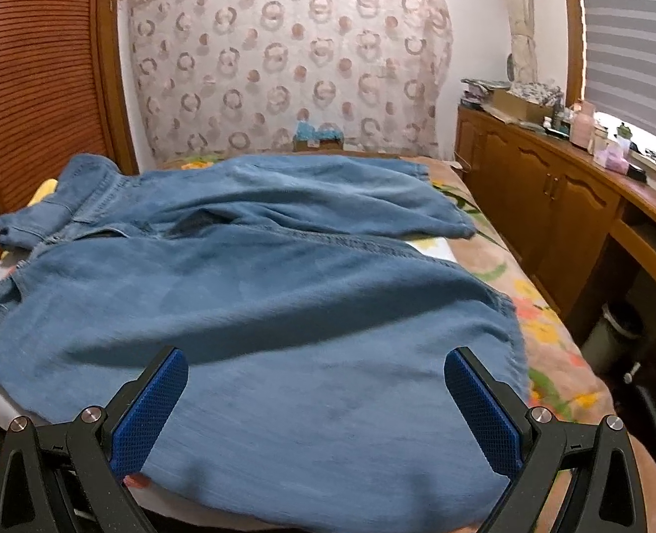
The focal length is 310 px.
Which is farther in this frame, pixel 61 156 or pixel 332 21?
pixel 332 21

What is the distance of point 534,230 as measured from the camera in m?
1.281

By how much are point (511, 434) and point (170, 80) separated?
7.813 feet

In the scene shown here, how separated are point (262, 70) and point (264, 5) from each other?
0.484m

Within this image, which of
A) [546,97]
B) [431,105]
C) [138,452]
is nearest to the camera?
[138,452]

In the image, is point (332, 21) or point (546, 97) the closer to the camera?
point (546, 97)

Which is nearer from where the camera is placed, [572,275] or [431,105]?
[572,275]

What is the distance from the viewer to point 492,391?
0.266 ft

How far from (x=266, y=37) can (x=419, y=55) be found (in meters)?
1.023

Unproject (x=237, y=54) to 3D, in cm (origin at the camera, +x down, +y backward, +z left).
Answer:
(-140.0, -161.9, 58.4)

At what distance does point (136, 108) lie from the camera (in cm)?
173.8

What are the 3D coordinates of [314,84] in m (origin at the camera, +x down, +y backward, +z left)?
(-1.211, -1.796, 0.080)

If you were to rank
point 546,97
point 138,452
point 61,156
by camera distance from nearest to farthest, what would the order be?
point 138,452 < point 61,156 < point 546,97

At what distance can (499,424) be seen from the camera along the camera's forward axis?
0.231 feet

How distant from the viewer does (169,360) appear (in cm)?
9.8

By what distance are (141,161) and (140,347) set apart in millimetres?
2371

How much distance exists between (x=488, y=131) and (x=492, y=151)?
136 mm

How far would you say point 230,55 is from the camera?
1.619 metres

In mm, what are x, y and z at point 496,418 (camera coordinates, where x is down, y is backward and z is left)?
(44, -73, -50)

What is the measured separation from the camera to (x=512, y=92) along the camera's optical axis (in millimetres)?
1437

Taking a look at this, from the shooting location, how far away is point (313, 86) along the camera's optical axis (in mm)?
1800

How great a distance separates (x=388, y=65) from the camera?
170.3 centimetres

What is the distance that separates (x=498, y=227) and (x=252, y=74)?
183.8cm
